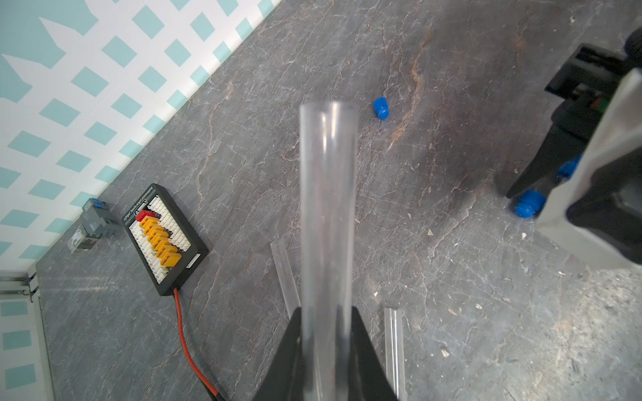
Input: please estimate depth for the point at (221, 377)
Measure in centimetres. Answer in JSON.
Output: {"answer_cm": 23.3}
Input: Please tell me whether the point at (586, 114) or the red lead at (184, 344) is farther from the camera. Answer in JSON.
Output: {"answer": "red lead at (184, 344)"}
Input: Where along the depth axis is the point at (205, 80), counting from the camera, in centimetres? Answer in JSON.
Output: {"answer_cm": 43.7}
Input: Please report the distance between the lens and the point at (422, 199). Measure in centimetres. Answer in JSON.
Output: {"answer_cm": 23.0}
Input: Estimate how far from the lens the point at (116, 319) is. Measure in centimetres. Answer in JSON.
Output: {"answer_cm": 29.2}
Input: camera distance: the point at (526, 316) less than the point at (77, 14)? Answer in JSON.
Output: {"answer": true}
